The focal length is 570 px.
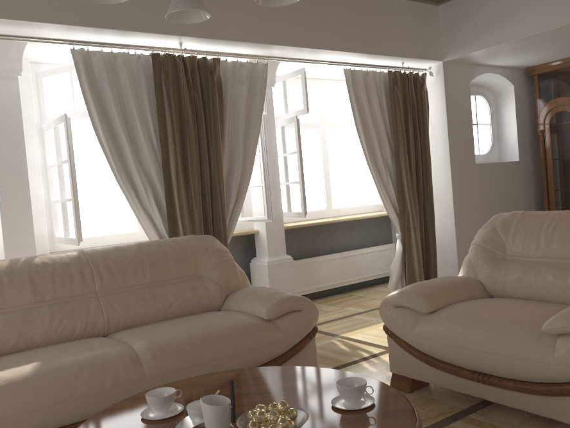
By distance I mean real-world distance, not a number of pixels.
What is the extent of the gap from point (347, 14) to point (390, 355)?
314cm

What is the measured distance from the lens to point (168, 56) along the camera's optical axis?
414 centimetres

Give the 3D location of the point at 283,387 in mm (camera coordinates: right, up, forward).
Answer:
(-7, -659, 2160)

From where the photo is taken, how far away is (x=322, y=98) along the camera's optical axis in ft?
20.0

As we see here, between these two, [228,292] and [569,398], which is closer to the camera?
[569,398]

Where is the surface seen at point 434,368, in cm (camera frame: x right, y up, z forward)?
(76, -79, 289)

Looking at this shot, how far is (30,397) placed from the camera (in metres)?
2.35

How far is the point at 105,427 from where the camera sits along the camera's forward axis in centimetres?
194

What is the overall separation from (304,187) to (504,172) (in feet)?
8.36

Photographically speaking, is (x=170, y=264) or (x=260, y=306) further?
(x=170, y=264)

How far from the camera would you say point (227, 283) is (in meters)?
3.51

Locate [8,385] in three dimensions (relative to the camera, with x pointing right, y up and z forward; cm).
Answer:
(-113, -70, 234)

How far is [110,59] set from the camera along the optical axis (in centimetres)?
397

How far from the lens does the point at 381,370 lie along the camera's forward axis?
344cm

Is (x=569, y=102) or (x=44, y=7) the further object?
(x=569, y=102)

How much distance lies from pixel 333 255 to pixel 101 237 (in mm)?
2333

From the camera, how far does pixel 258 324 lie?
3.04 m

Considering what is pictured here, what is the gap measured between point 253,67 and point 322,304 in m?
2.35

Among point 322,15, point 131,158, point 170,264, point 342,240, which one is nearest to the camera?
point 170,264

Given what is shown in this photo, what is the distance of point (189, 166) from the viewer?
4181 mm

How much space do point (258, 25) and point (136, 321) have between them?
252 cm

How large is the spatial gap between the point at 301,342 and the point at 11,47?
9.14ft

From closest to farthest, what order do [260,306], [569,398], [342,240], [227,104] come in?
[569,398] → [260,306] → [227,104] → [342,240]
